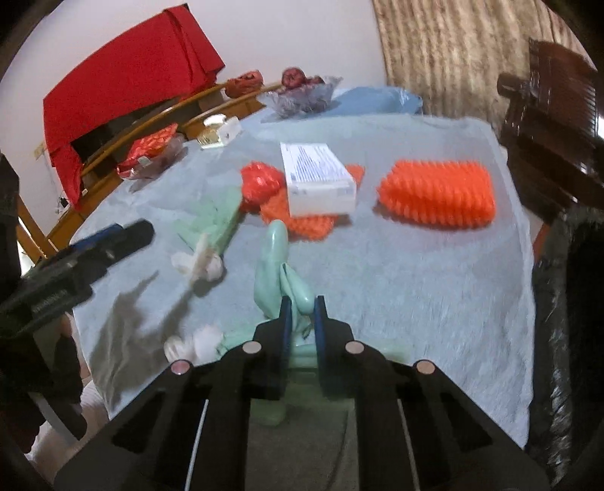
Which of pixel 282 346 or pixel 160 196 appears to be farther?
pixel 160 196

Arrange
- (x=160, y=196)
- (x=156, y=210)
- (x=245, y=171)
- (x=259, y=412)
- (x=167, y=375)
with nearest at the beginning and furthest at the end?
(x=167, y=375) < (x=259, y=412) < (x=245, y=171) < (x=156, y=210) < (x=160, y=196)

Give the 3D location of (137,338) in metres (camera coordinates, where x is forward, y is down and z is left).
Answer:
(0.177, 0.092, 0.167)

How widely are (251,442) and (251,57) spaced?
194.6 centimetres

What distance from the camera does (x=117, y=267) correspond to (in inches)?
11.19

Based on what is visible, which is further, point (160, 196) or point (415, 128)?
point (160, 196)

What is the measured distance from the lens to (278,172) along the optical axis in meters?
0.26

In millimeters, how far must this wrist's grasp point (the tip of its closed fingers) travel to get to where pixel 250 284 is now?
79

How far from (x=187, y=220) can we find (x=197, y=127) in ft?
3.54

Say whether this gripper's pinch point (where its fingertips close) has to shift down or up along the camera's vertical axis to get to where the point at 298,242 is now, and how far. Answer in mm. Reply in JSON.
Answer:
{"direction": "up", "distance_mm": 41}

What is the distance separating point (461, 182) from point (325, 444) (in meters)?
0.21

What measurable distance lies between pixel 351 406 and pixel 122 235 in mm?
169

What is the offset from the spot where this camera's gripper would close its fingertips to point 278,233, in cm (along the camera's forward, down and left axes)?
(1.7, -4.5, 1.6)

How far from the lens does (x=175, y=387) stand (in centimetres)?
5.4

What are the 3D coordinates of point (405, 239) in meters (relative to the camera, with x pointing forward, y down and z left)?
(0.183, -0.007, -0.087)

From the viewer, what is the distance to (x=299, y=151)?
23.4 cm

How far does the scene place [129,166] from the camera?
0.50 meters

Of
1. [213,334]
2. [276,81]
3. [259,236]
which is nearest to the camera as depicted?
[213,334]

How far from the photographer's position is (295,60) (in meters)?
1.41

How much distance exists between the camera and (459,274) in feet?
0.46

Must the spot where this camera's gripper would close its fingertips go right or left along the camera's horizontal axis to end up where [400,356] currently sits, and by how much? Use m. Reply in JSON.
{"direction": "right", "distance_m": 0.057}

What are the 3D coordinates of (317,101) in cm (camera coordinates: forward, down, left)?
(54.7, -40.1, -4.0)

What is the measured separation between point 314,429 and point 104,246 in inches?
6.30

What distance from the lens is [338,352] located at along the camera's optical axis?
79 mm

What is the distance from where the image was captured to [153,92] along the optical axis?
35.51 inches

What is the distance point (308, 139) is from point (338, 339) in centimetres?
39.8

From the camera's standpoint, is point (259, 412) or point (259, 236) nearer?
point (259, 412)
